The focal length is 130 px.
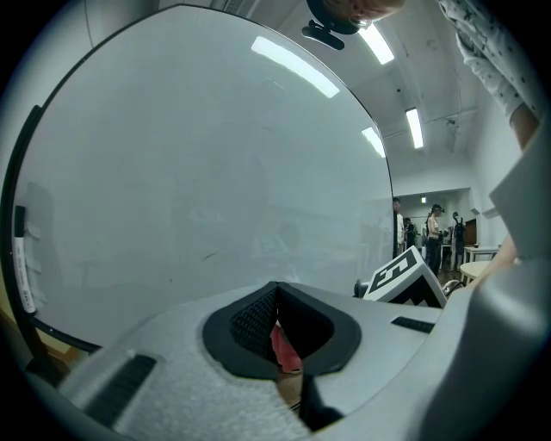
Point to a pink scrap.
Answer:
[285, 347]

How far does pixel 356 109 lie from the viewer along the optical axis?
437 mm

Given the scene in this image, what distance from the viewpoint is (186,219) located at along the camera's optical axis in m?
0.121

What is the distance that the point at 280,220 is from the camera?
0.601 ft

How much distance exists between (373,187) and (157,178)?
0.573m

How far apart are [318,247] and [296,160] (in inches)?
6.19

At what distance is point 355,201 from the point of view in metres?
0.312

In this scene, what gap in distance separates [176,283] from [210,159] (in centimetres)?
14.4

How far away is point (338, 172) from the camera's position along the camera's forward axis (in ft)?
0.909

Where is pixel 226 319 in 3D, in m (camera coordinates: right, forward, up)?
(-0.025, 0.054, -0.051)

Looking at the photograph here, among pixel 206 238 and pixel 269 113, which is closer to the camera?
pixel 206 238

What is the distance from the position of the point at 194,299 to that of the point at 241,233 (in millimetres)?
94

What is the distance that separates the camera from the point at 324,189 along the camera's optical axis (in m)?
0.242

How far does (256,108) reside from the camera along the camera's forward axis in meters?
0.171

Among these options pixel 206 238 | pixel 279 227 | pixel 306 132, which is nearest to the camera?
pixel 206 238

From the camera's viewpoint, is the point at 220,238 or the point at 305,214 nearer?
the point at 220,238

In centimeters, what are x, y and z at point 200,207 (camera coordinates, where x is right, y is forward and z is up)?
(-8.3, 12.9, 1.3)

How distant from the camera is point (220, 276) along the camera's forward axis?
5.32 inches
